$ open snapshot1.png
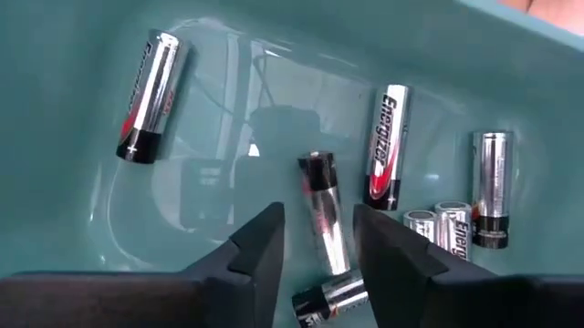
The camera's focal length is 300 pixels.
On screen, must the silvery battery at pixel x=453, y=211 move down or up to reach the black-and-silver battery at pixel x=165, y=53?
up
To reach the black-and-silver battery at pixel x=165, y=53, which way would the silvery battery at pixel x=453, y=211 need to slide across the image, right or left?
left
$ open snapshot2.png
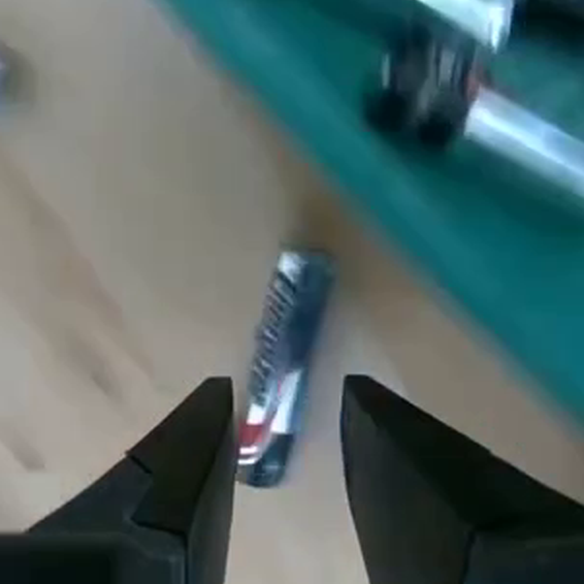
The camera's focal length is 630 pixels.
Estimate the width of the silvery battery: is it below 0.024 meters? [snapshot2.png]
Yes.
